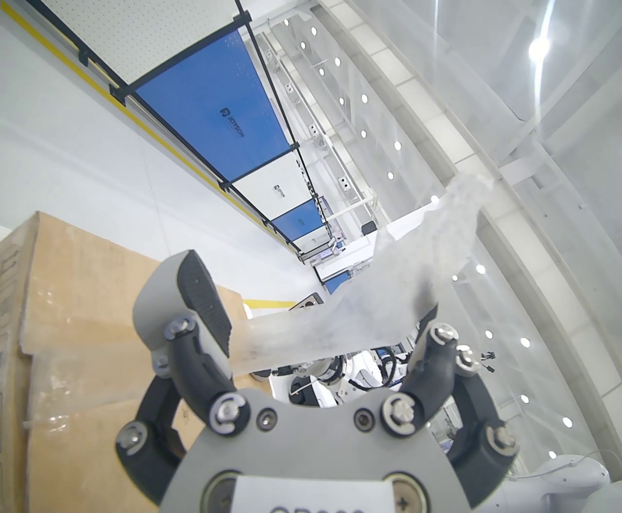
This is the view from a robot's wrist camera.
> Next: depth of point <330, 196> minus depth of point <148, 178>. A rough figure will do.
Relative to point <148, 178>, point <330, 196> is further back by 6.6 m.
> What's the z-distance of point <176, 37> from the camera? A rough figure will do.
Seen from the camera, point <176, 37> lies at a depth of 1.5 m.
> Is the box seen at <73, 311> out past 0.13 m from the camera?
Yes
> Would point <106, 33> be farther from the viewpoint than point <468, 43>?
No
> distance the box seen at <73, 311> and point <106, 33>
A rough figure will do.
The distance of the box seen at <73, 311> from point <106, 33> is about 2.2 m.
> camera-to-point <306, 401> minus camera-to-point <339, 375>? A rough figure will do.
In this image, point <306, 401> is behind point <339, 375> by roughly 1.6 m.
